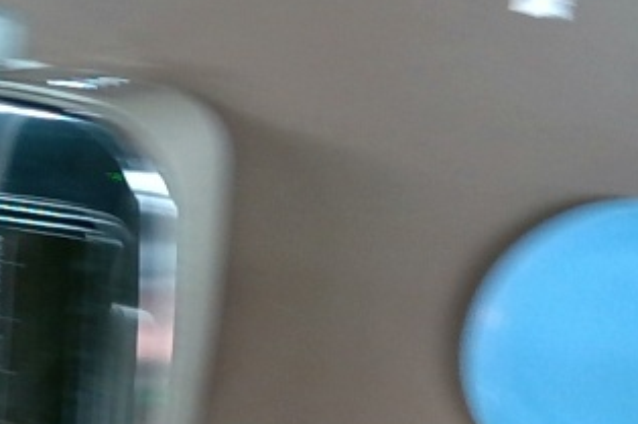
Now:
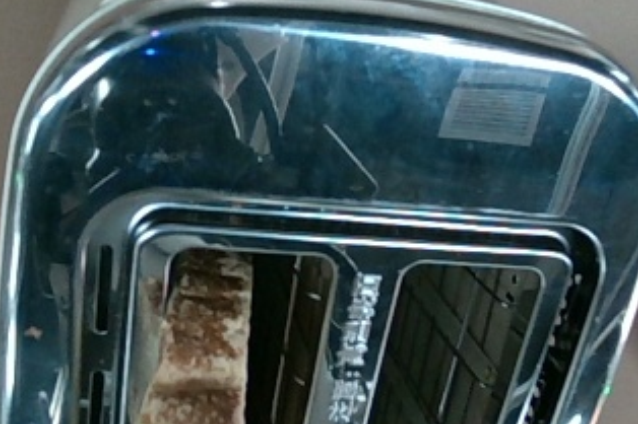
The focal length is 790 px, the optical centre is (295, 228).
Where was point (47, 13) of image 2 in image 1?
out of view
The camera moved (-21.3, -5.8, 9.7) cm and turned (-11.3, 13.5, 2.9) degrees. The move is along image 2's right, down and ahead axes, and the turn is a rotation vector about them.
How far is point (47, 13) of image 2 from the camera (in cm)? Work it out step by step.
In image 1: out of view, so can't triangulate
Depth ≈ 30.7 cm
